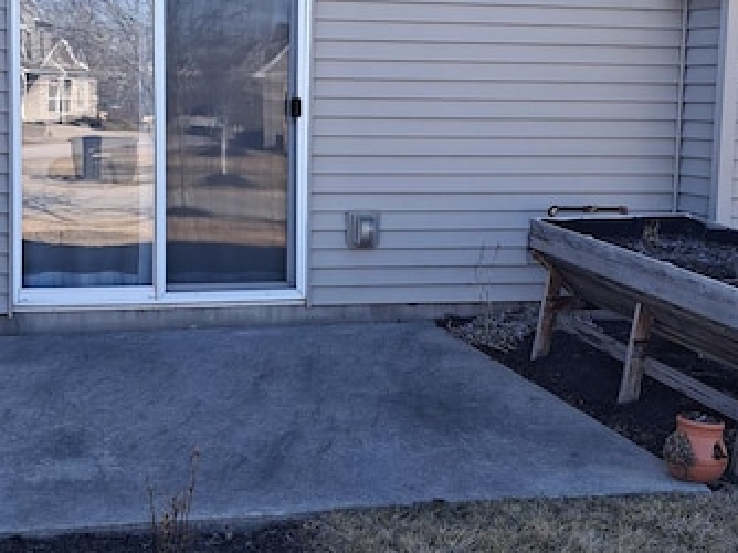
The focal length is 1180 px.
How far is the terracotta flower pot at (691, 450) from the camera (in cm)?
402.0
